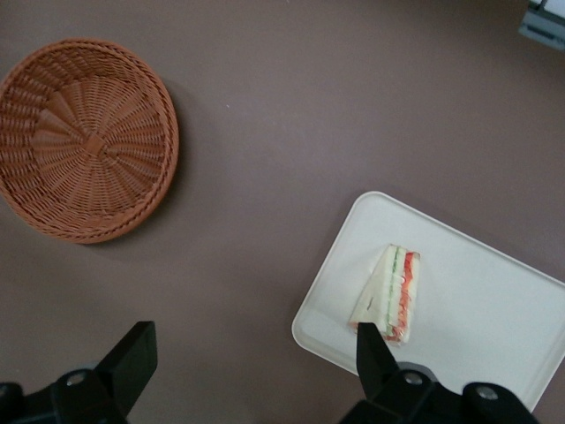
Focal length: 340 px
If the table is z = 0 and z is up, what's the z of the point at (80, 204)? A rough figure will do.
17 millimeters

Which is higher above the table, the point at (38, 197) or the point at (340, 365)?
The point at (38, 197)

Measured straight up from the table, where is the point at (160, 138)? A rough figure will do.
17 millimeters

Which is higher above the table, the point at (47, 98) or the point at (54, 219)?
The point at (54, 219)

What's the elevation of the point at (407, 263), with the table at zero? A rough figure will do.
28 millimeters

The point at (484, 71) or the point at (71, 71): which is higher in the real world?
The point at (71, 71)

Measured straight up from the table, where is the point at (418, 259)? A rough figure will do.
16 millimeters

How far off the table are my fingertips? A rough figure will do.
365 millimeters

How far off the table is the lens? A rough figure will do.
525 millimeters

